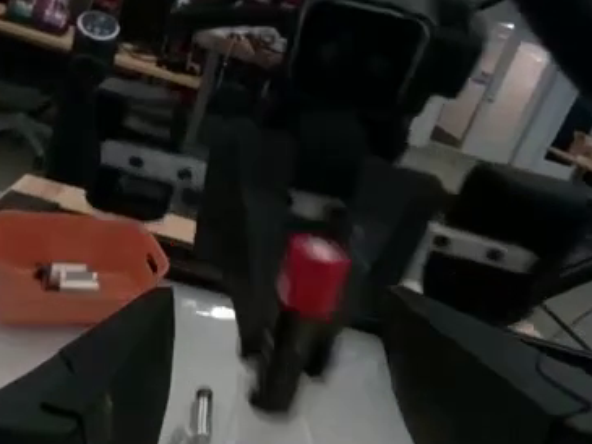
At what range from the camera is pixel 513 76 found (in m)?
5.10

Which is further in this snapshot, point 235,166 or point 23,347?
point 23,347

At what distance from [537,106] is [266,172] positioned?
5527 mm

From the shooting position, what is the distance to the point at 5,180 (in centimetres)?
254.0

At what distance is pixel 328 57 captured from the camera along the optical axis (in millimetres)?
196

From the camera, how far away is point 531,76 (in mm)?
5075

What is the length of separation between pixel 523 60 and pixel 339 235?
17.936 ft

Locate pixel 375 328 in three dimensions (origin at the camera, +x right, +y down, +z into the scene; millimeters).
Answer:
(87, 120, 613)

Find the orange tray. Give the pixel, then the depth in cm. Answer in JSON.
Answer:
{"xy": [72, 264], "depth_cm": 49.2}

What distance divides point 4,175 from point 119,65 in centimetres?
87.1

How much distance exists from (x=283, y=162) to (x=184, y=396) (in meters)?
0.28

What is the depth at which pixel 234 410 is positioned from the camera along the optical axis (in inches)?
16.37

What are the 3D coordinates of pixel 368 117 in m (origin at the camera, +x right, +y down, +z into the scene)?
(0.028, -0.041, 0.211)

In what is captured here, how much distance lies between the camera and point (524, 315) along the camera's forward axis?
0.729 feet

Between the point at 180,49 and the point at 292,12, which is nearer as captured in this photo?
the point at 292,12

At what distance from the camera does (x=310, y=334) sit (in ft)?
0.45

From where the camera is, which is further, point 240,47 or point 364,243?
point 240,47

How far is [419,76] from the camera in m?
0.20
